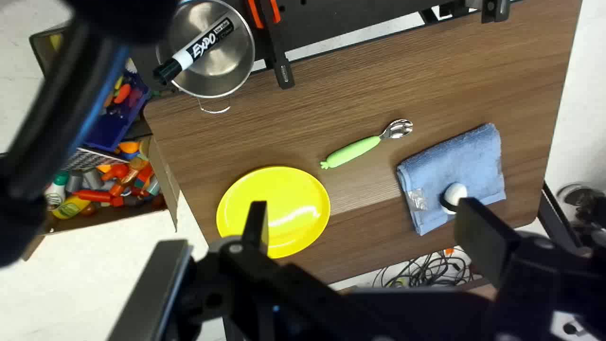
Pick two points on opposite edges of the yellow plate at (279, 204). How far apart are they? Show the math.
True size ~ 18.0 cm
Edge pixels: (227, 189), (324, 229)
Apparent size = sqrt((324 - 227)**2 + (229 - 189)**2) = 105 px
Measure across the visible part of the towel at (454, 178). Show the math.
True size ~ 17.2 cm
Edge pixels: (406, 200), (500, 159)
Apparent size = sqrt((500 - 406)**2 + (200 - 159)**2) = 103 px
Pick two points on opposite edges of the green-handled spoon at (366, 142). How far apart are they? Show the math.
True size ~ 15.5 cm
Edge pixels: (320, 165), (411, 122)
Apparent size = sqrt((411 - 320)**2 + (165 - 122)**2) = 101 px
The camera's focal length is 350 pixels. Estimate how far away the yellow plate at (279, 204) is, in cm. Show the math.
Depth = focal length * true size / apparent size = 350 * 18.0 / 105 = 60.0 cm
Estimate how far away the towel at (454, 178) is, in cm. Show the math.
Depth = focal length * true size / apparent size = 350 * 17.2 / 103 = 58.4 cm
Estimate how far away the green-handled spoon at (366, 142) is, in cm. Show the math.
Depth = focal length * true size / apparent size = 350 * 15.5 / 101 = 53.7 cm
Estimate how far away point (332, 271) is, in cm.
69.6
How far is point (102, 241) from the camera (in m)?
1.381
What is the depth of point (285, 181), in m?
0.553
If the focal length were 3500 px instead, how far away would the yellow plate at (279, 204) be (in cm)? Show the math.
Depth = focal length * true size / apparent size = 3500 * 18.0 / 105 = 600.0 cm
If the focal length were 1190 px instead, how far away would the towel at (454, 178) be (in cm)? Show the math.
Depth = focal length * true size / apparent size = 1190 * 17.2 / 103 = 198.7 cm
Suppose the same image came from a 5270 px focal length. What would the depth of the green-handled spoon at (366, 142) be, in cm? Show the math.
Depth = focal length * true size / apparent size = 5270 * 15.5 / 101 = 808.8 cm
